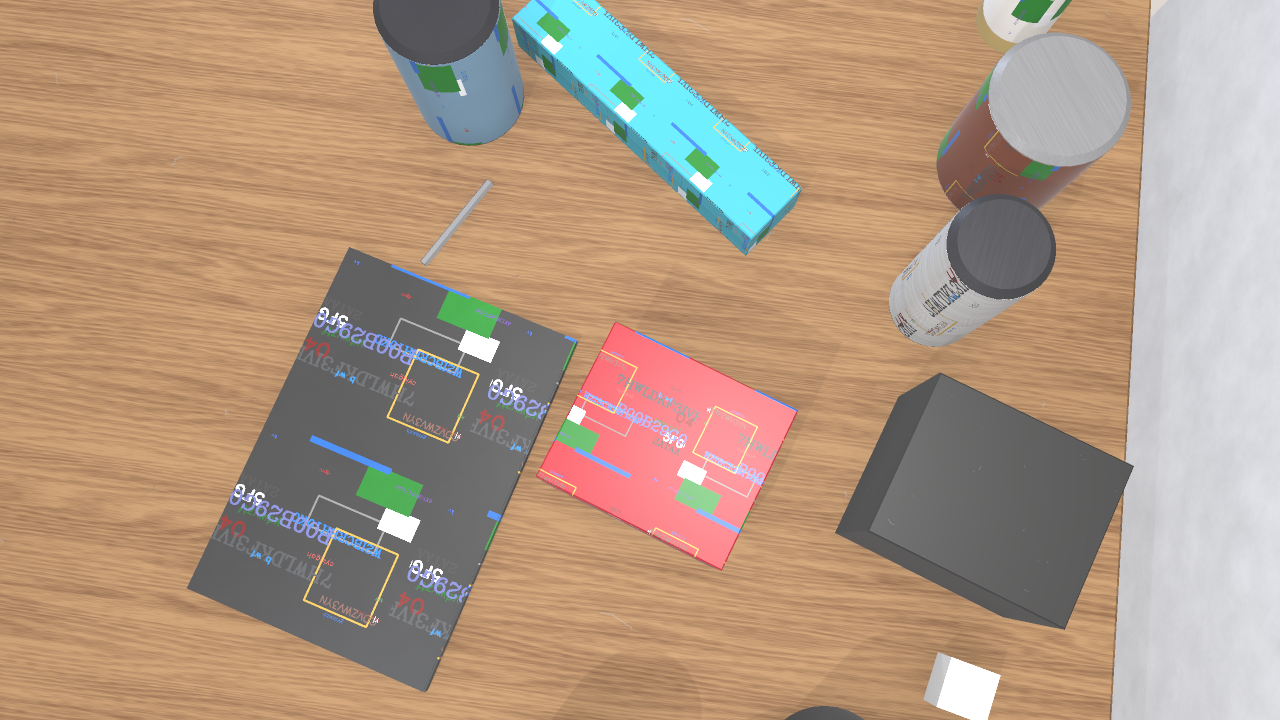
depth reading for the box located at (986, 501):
21.0 inches
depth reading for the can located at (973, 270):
20.1 inches
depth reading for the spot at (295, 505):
24.3 inches
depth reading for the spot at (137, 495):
24.7 inches
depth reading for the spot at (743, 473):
20.9 inches
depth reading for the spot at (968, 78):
26.4 inches
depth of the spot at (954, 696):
22.8 inches
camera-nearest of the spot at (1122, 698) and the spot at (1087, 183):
the spot at (1087, 183)
